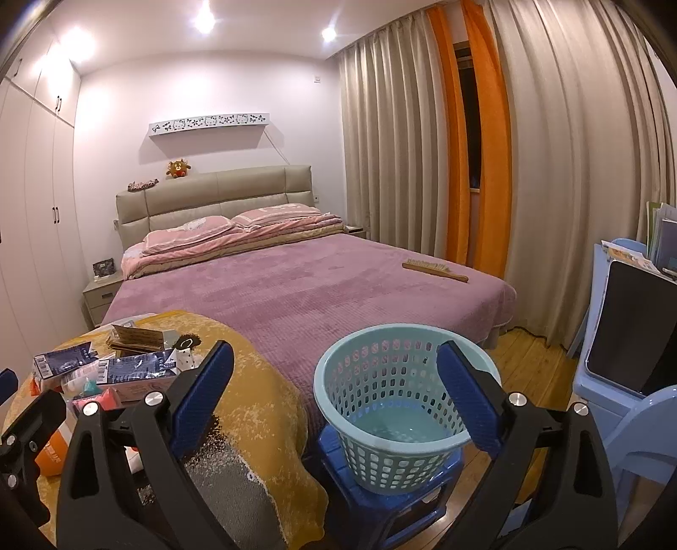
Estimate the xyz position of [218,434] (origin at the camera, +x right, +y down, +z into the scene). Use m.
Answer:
(-0.129, 0.172, 0.222)

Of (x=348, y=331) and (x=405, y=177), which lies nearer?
(x=348, y=331)

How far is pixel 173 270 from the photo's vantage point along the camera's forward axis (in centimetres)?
142.2

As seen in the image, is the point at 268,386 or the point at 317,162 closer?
the point at 268,386

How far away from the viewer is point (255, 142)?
2.282 metres

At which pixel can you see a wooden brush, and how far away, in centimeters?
(436, 271), 114.1 centimeters

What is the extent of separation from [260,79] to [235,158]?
92.8 centimetres

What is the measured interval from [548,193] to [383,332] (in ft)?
4.921

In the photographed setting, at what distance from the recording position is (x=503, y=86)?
1.174 metres

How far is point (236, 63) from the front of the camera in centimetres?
185.1

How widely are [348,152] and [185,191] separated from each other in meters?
1.758

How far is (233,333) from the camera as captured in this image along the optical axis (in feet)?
1.349

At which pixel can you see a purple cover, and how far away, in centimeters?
[305, 292], 104.0 centimeters

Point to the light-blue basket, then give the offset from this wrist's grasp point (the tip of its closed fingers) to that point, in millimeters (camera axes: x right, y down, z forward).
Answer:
(394, 406), offset (118, 241, 364)

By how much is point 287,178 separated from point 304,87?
114.9 cm

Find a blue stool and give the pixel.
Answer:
(381,499)

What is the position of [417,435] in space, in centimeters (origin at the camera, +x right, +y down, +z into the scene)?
(15.8, 31.8, 43.0)

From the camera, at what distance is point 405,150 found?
6.656 ft

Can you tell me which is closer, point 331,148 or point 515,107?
point 515,107

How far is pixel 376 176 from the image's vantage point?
94.36 inches

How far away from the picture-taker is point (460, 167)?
1.612 m
